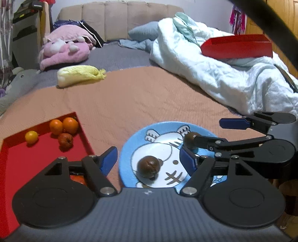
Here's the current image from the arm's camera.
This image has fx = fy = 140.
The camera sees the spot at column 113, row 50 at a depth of 1075 millimeters.
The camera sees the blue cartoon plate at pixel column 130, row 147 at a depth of 259 millimeters.
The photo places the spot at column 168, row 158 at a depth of 261 millimeters.
